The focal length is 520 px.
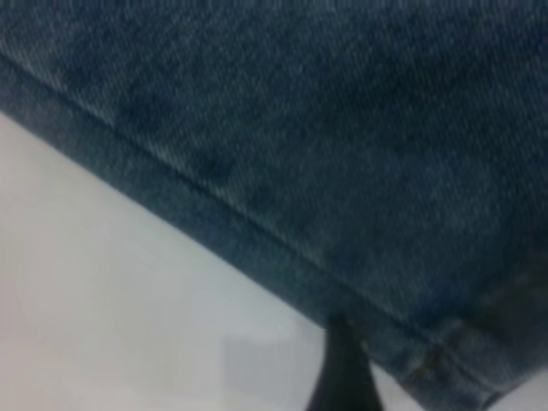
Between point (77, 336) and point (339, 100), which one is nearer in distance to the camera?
point (339, 100)

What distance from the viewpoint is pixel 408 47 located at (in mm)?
111

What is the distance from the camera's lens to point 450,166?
0.381ft

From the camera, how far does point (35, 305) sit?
0.15 meters

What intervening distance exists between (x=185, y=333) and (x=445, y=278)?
0.07 meters

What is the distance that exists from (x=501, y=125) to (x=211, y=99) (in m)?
0.06

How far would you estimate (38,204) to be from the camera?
140 mm

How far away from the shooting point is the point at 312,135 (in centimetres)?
12.1

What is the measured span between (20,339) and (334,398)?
0.355 feet

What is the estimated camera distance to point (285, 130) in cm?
12.1

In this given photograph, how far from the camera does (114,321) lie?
0.15 meters

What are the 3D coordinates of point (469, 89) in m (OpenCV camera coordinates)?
(0.042, -0.026, 0.111)

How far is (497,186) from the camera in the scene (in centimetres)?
11.4

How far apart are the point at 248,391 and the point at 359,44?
0.320 ft

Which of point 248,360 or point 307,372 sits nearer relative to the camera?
point 307,372

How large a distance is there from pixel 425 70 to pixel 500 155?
0.080 feet

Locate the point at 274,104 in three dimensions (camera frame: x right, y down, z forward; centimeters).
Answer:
(0.1, -2.5, 12.0)

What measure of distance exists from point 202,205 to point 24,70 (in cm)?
5.5

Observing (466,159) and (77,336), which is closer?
(466,159)

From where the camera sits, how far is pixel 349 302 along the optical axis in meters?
0.13

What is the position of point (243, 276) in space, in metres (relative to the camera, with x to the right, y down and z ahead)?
(-0.007, 0.018, 0.138)
